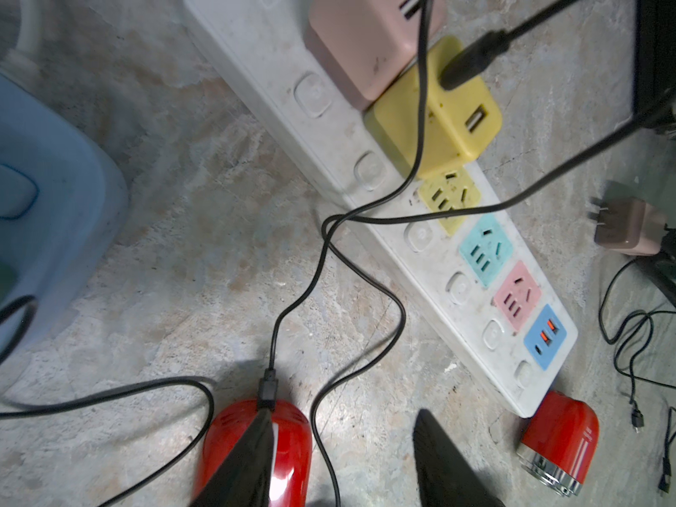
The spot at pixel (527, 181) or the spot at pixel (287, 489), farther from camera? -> the spot at pixel (527, 181)
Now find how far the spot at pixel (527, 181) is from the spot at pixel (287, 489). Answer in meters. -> approximately 0.257 metres
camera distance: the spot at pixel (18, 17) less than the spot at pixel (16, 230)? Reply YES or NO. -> NO
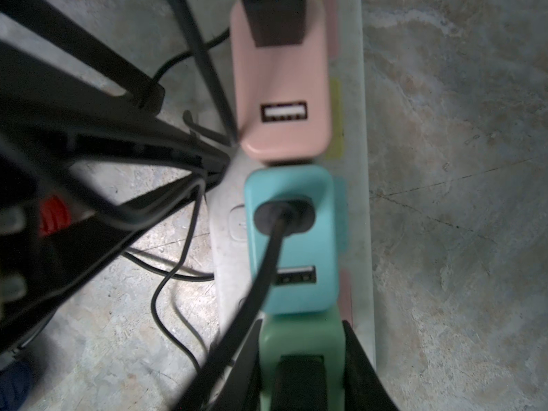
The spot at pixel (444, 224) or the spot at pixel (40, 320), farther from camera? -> the spot at pixel (444, 224)
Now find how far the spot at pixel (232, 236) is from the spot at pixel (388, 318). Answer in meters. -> approximately 0.111 metres
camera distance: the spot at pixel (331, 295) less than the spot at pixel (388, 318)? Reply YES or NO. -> YES
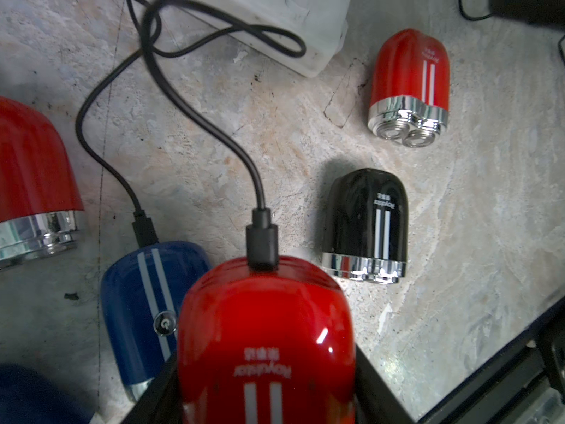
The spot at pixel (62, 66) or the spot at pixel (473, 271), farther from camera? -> the spot at pixel (473, 271)
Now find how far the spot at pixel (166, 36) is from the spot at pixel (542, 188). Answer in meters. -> approximately 0.359 metres
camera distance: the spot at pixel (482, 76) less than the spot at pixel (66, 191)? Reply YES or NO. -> NO
